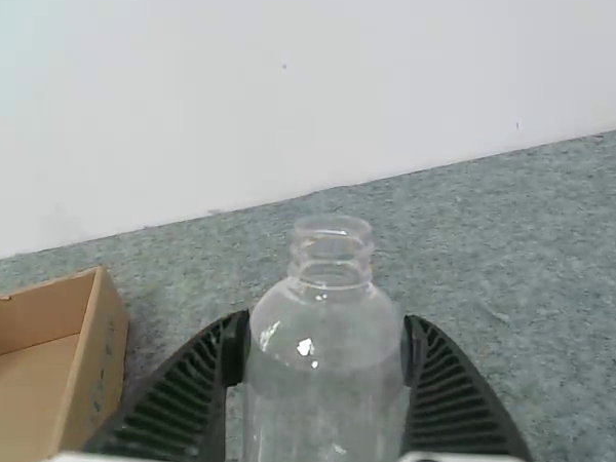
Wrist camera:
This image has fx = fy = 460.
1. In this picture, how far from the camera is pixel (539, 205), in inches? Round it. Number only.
16
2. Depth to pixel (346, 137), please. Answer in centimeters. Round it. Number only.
46
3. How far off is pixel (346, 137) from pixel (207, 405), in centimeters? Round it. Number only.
39
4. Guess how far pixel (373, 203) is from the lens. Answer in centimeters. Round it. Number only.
45
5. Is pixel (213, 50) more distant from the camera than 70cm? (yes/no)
No
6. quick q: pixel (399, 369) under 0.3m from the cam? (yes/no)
Yes
